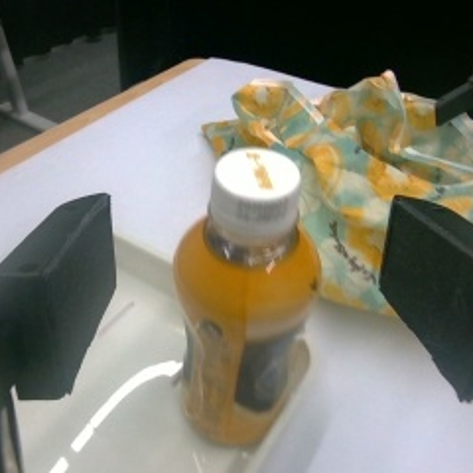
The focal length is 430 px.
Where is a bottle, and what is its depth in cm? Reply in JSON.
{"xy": [247, 267], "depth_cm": 15.6}
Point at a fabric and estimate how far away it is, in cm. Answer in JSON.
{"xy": [381, 144], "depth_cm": 42.1}
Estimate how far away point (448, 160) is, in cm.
40.3
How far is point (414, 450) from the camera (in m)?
0.243
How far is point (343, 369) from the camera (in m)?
0.279
